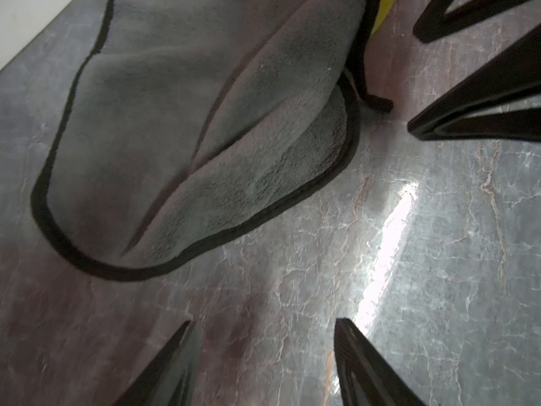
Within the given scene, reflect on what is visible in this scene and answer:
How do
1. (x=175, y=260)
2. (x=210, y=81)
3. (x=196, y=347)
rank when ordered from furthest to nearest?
(x=210, y=81) → (x=175, y=260) → (x=196, y=347)

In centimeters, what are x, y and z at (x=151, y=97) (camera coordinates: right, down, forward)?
(-9.0, -7.4, 16.9)

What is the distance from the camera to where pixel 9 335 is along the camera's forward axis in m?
0.141

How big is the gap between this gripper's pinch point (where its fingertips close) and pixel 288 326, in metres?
0.061

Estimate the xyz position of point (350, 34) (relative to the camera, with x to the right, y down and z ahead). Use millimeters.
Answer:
(51, -101, 146)

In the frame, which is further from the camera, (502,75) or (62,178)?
(62,178)

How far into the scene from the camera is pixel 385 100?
0.177 m

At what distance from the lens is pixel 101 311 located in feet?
0.476

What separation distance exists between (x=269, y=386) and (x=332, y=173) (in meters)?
0.137

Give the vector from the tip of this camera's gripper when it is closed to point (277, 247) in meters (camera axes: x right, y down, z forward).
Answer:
(0.006, -0.021, 0.061)

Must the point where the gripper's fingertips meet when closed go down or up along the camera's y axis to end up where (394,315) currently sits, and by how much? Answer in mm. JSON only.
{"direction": "down", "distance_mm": 20}

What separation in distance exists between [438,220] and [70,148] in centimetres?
26.8

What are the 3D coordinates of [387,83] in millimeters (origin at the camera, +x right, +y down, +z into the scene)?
(92, -88, 180)

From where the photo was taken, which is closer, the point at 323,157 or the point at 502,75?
the point at 502,75

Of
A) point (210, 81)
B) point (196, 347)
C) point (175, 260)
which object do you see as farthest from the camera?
point (210, 81)

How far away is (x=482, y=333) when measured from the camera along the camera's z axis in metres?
0.154

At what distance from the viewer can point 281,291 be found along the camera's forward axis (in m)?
0.152

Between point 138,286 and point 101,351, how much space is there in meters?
0.042

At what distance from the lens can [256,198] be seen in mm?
160

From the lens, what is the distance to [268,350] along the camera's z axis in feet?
0.479

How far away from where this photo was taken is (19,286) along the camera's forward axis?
14.5 cm

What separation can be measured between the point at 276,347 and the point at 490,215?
0.575ft

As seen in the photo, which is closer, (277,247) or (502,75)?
(502,75)

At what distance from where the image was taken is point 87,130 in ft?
0.535

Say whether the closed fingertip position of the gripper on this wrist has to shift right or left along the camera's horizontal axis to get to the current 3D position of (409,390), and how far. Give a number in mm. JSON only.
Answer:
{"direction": "right", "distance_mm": 38}

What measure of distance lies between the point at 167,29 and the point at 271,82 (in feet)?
0.326

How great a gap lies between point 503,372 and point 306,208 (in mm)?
161
